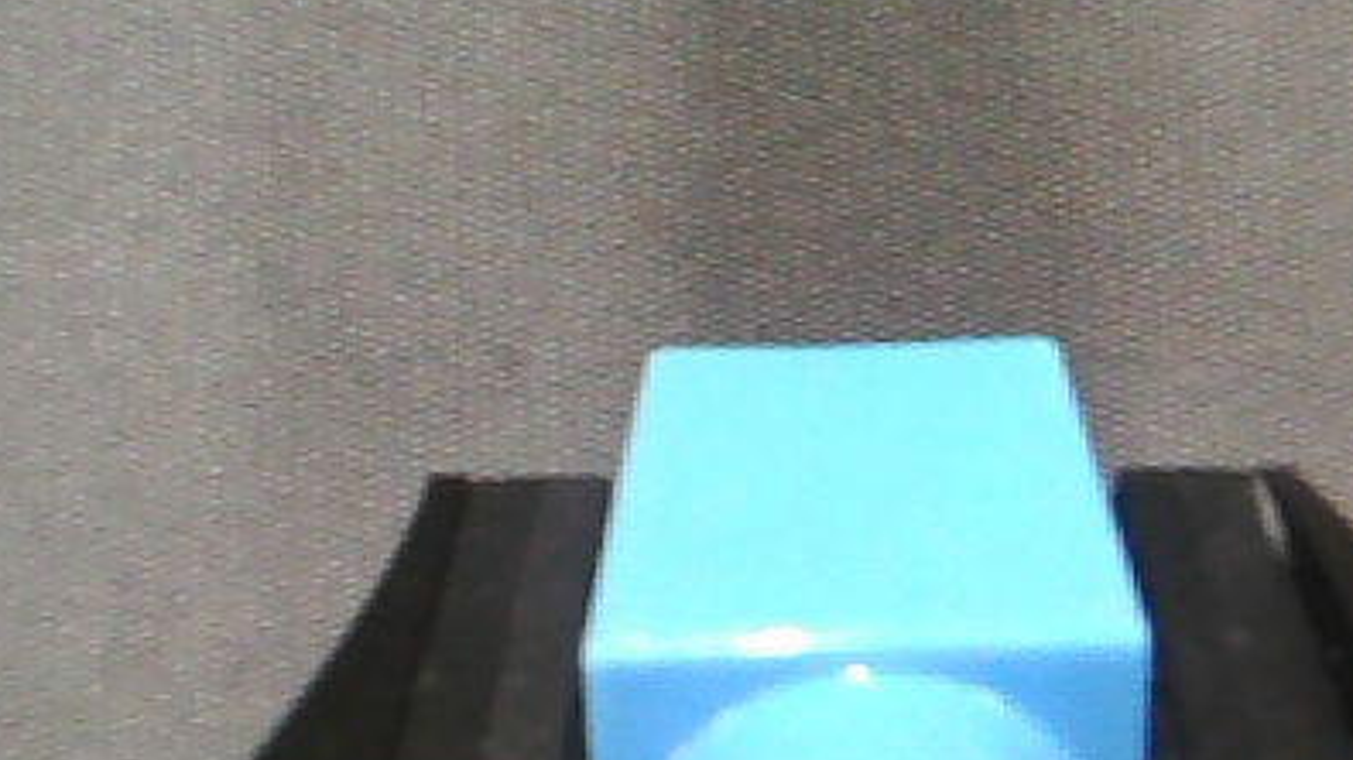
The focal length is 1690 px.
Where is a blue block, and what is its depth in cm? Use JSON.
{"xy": [868, 652], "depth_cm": 8.1}
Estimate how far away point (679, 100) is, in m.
0.24
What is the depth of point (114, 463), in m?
0.23
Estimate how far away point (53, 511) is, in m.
0.23
